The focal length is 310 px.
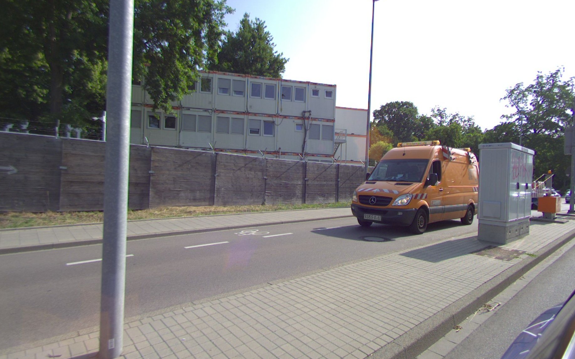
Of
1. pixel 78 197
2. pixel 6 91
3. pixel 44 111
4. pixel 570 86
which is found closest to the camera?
pixel 78 197

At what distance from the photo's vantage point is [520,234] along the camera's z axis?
24.6 ft

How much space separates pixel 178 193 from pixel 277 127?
47.2ft

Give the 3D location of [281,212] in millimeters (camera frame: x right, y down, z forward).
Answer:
(-237, 1208, 11903)

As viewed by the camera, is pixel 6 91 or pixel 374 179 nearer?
pixel 374 179

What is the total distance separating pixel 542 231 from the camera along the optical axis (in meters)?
8.53

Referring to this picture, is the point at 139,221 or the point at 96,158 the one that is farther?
the point at 96,158

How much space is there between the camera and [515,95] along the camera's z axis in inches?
2515

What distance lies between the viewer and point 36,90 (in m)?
23.7

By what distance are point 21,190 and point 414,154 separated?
1113 centimetres

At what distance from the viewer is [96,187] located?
942 cm

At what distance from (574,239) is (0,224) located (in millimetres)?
13970

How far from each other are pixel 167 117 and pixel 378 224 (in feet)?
59.3

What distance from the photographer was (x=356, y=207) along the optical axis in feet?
31.1

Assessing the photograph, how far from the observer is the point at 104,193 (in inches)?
375

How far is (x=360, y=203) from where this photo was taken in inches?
361

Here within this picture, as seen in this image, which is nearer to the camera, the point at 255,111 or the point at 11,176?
the point at 11,176

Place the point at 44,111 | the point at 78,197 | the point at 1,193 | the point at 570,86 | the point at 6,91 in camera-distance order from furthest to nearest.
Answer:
the point at 570,86, the point at 6,91, the point at 44,111, the point at 78,197, the point at 1,193

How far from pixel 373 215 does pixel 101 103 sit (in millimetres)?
26490

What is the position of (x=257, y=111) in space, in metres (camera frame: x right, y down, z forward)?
(-2.35, -5.02, 24.04)

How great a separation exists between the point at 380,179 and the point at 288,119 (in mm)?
16134

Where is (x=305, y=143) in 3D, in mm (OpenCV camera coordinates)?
(1414, -2801, 24895)

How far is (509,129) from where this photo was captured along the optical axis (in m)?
52.6
